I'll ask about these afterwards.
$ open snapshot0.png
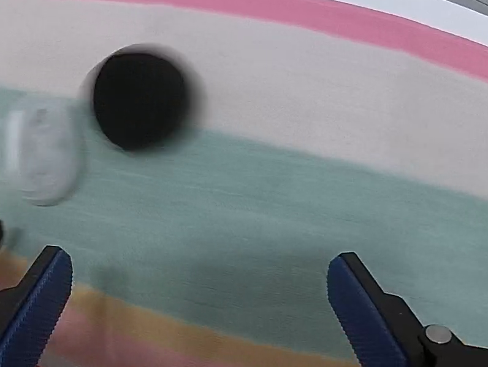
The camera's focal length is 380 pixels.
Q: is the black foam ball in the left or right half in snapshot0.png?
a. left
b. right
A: a. left
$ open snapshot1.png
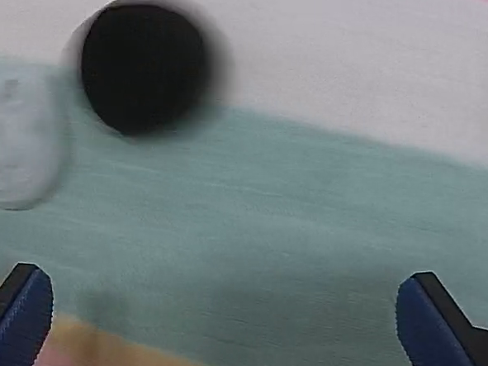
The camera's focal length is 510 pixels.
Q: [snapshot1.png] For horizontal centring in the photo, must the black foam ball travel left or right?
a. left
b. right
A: b. right
